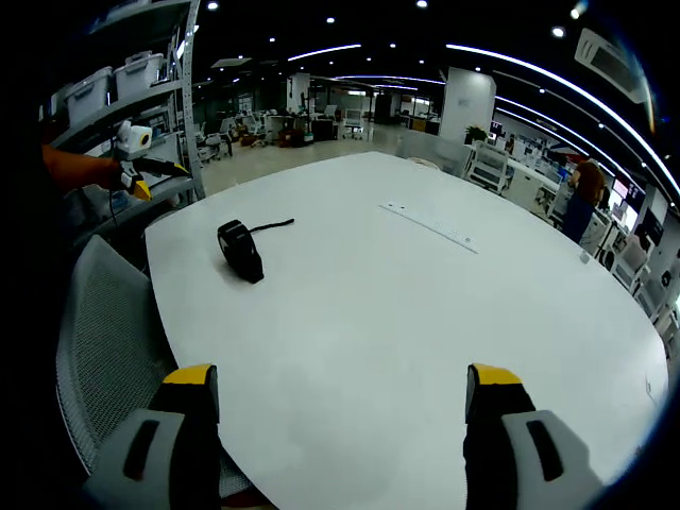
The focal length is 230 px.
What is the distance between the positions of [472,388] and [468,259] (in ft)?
1.369

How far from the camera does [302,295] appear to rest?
34.4 centimetres

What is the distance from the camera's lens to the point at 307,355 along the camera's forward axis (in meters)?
0.270

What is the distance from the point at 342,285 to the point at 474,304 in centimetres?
23.6

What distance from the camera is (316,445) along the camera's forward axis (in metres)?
0.182

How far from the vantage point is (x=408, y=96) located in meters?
4.709

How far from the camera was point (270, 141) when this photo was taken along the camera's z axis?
4.301 metres

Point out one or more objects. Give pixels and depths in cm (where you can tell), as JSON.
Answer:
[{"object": "mesh chair", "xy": [112, 352]}, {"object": "tape measure", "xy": [241, 250], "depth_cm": 33.0}]

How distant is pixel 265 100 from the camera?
4.702 meters

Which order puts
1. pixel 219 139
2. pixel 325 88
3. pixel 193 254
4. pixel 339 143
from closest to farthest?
1. pixel 193 254
2. pixel 219 139
3. pixel 339 143
4. pixel 325 88

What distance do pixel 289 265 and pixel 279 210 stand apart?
0.713ft

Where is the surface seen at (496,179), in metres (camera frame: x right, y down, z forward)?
(1.835, -0.997, 2.104)

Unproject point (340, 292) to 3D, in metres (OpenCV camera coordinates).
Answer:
(-0.005, 0.049, 0.354)

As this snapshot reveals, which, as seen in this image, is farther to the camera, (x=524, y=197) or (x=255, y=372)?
(x=524, y=197)

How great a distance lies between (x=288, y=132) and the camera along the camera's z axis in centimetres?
389.0

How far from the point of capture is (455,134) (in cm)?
421.4

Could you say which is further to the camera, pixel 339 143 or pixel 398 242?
pixel 339 143

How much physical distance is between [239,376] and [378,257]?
315 millimetres
